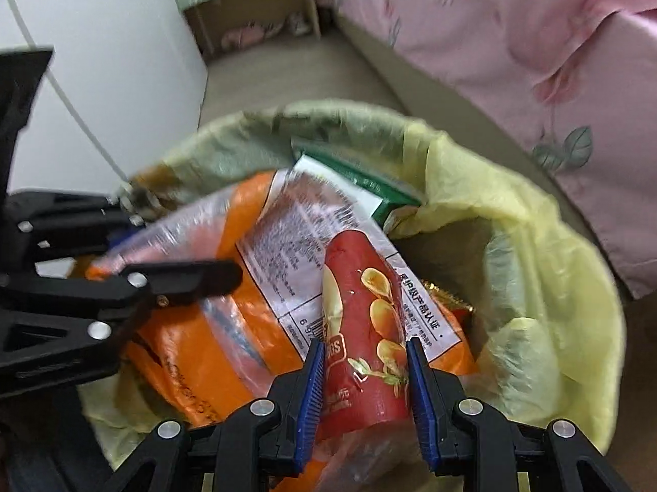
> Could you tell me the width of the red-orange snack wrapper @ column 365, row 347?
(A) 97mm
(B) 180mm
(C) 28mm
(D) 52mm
C
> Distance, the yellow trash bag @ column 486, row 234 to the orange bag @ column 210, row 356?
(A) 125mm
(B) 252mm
A
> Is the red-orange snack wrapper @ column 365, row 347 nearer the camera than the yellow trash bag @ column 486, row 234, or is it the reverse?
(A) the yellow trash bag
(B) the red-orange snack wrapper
B
